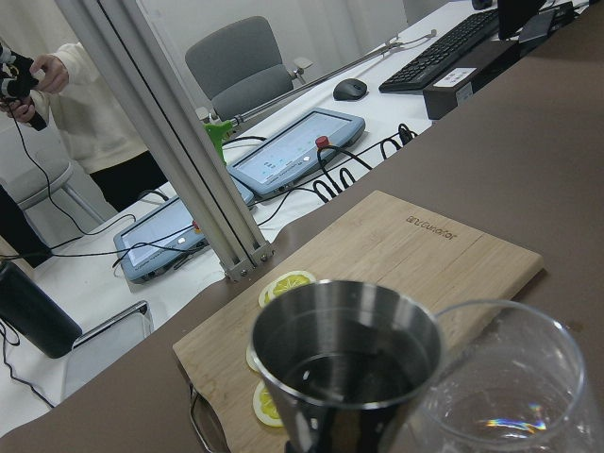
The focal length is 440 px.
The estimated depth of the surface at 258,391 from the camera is 15.9 inches.
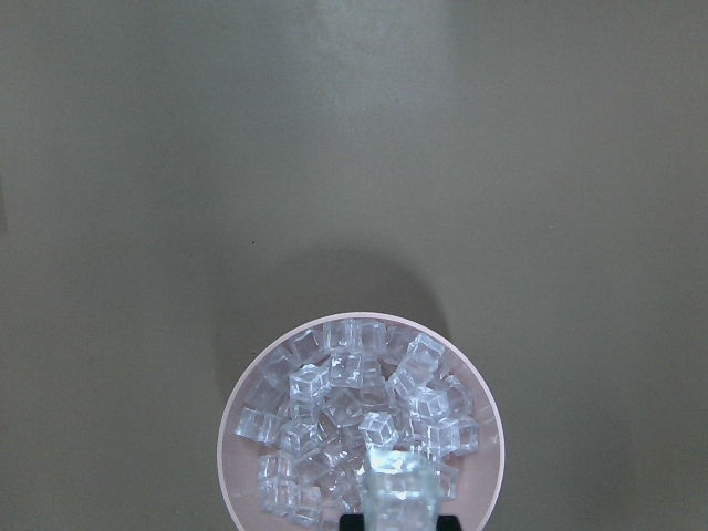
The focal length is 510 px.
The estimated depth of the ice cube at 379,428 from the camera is 15.3 inches.
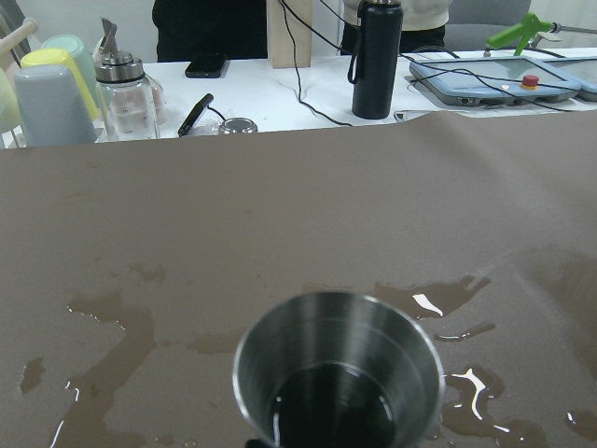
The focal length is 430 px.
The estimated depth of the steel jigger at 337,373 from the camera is 7.0 inches.
